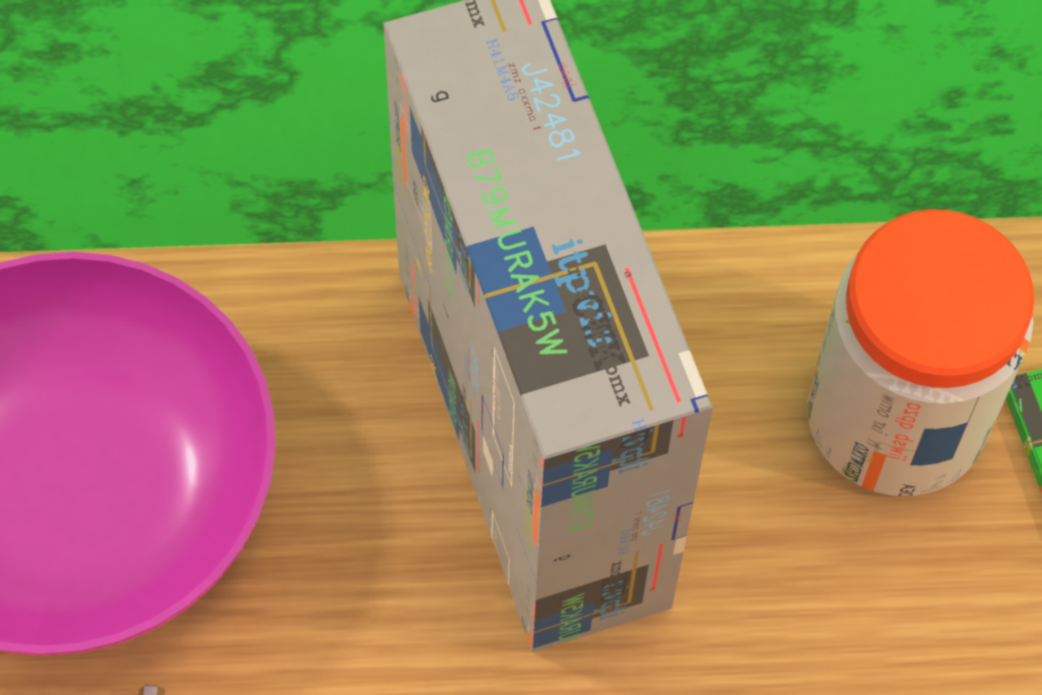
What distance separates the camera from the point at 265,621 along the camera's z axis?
1.02 meters

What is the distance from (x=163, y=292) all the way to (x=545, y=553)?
0.22 metres

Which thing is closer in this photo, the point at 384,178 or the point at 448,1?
the point at 448,1

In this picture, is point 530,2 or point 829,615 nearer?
point 530,2

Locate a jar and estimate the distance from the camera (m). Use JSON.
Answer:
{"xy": [920, 351], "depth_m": 0.947}

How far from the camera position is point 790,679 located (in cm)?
101.7

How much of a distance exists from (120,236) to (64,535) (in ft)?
1.74

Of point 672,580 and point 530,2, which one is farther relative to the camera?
point 672,580

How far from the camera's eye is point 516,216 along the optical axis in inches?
34.52

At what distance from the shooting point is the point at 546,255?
0.87 meters

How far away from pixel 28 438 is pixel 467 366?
20.2 centimetres

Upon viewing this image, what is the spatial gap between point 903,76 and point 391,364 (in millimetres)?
457

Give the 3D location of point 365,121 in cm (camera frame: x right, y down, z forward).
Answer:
(-8.4, -12.3, 143.3)

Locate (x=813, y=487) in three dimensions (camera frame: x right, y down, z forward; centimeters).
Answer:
(11.7, 5.6, 105.1)

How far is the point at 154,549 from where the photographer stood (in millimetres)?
1031

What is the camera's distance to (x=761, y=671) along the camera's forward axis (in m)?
1.02

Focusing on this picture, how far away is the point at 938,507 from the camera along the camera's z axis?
104.8 cm

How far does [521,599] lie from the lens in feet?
3.29
